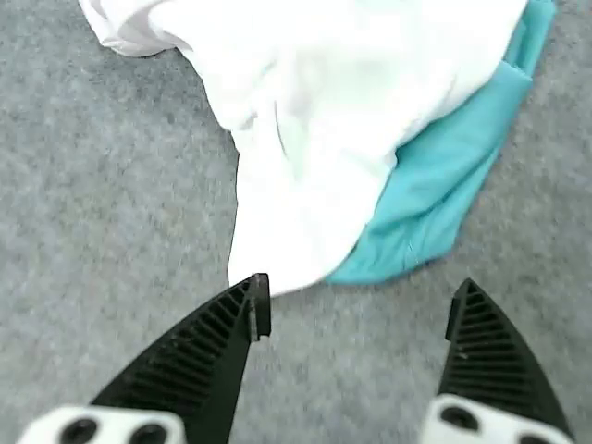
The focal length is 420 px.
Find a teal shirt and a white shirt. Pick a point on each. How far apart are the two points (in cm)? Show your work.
Teal shirt: at (444, 194), depth ≈ 21.3 cm
White shirt: at (305, 111), depth ≈ 21.4 cm
Offset across the image ≈ 8.2 cm
Depth offset = 21.4 − 21.3 = 0.1 cm
Total distance = √(offset across the image² + depth offset²) = √(8.2² + 0.1²) = 8.2 cm
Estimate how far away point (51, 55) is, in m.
0.238
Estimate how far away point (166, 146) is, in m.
0.235
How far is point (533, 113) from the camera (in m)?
0.224
